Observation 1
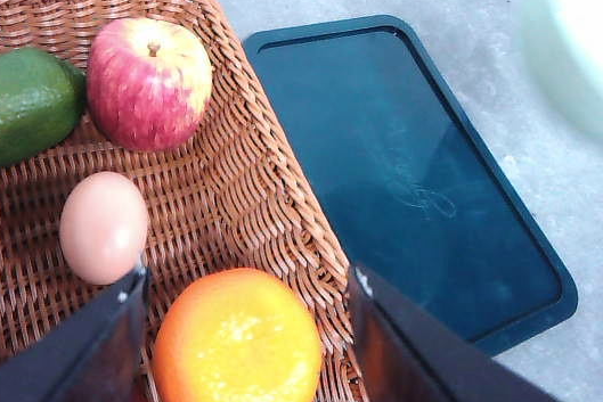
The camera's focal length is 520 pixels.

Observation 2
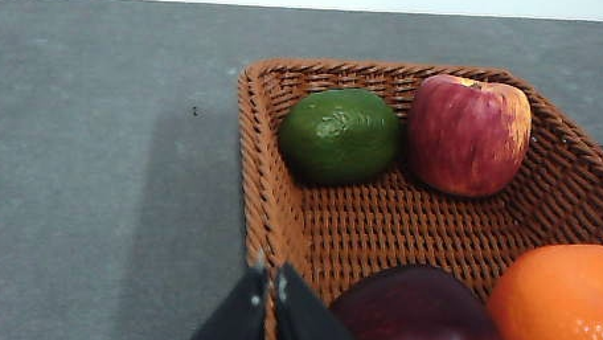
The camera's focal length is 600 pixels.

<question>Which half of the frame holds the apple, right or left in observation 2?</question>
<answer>right</answer>
